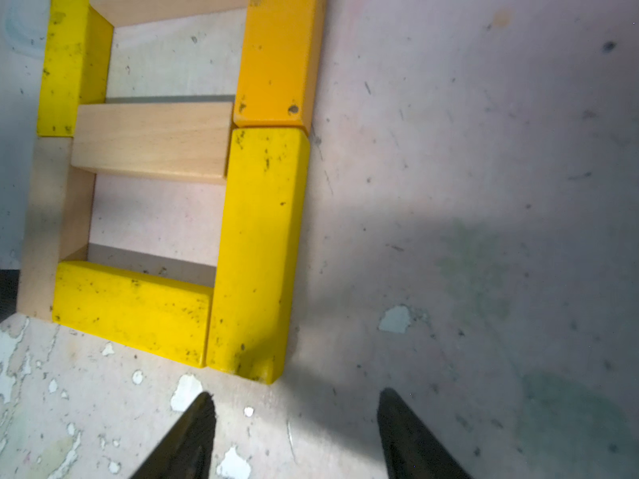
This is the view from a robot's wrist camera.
Sideways and up-down adjustment to point the claw at the yellow block near (x=255, y=248) (cm)?
Answer:
1.4 cm left, 4.1 cm up
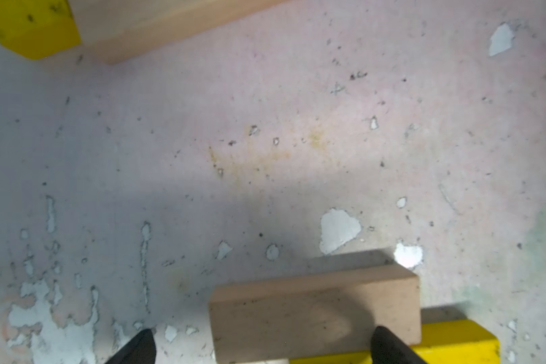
Sideways and up-down adjustment to point the claw at the tan block near (x=311, y=311) (cm)?
Answer:
2.1 cm right, 0.5 cm up
